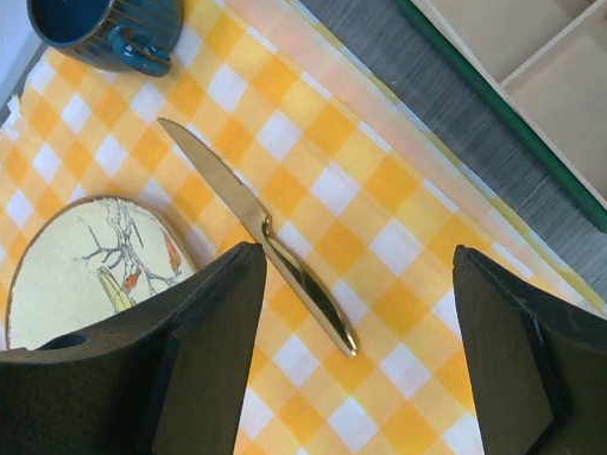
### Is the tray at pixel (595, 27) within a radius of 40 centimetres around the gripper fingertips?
Yes.

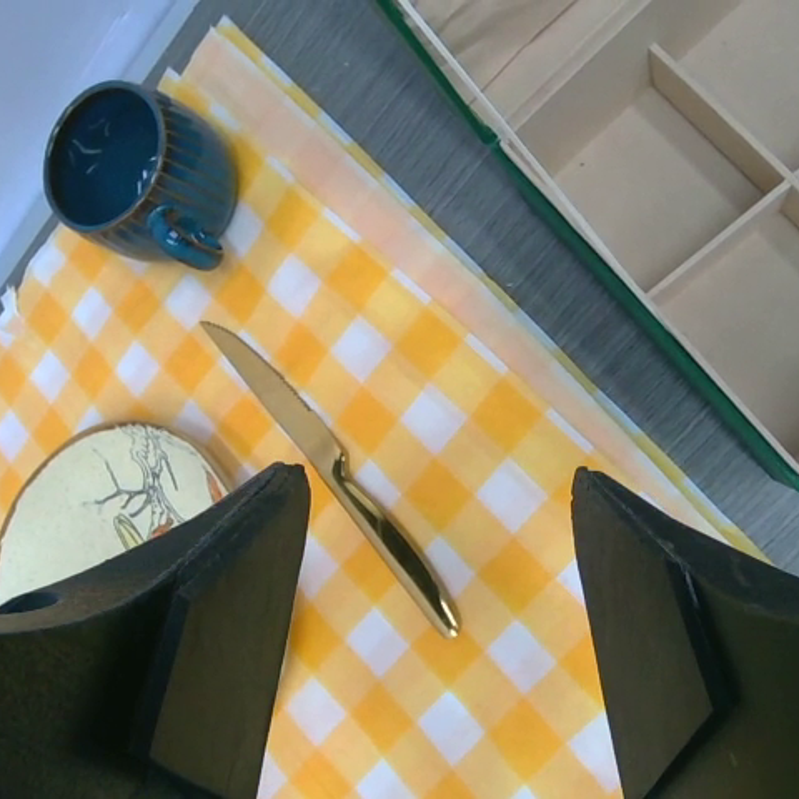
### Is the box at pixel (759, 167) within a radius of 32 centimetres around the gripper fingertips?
Yes.

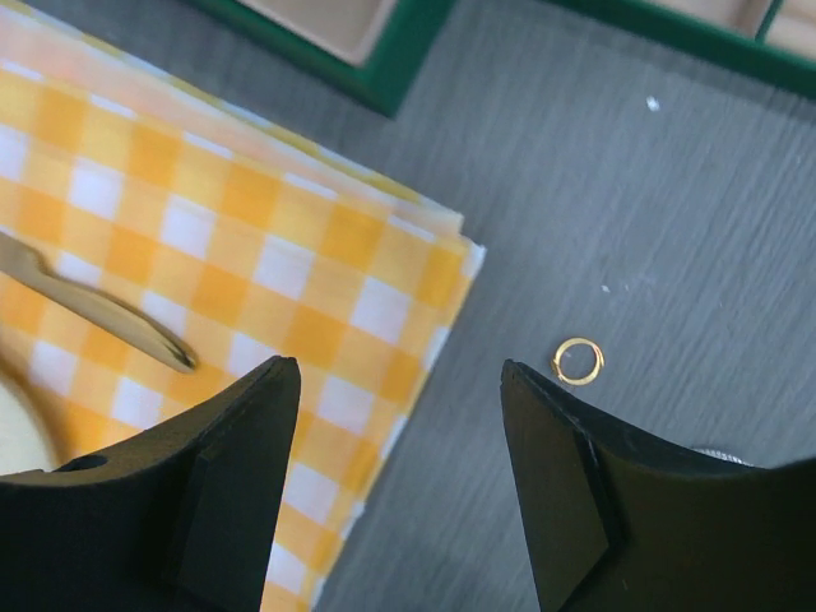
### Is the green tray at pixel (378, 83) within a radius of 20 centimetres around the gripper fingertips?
Yes.

